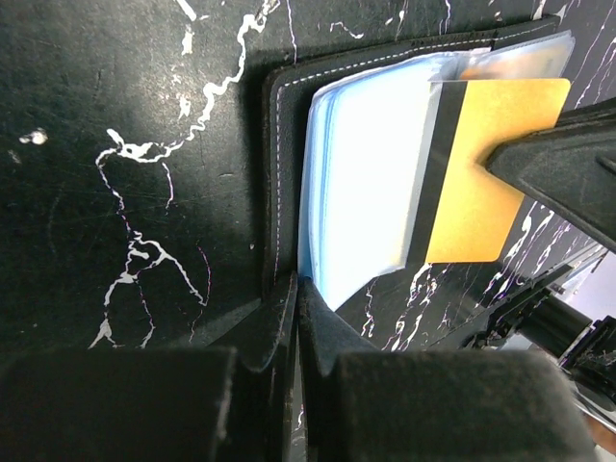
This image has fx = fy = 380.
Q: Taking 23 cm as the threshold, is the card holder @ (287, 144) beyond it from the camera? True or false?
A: false
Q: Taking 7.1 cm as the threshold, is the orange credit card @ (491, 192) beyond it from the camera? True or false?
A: true
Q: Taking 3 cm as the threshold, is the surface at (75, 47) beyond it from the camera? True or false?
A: true
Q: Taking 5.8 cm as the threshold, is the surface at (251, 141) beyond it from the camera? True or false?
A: true
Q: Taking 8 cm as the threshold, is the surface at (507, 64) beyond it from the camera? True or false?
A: true
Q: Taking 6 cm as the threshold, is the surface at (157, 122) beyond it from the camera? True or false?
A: true
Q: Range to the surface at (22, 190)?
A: Around 8.0 cm.
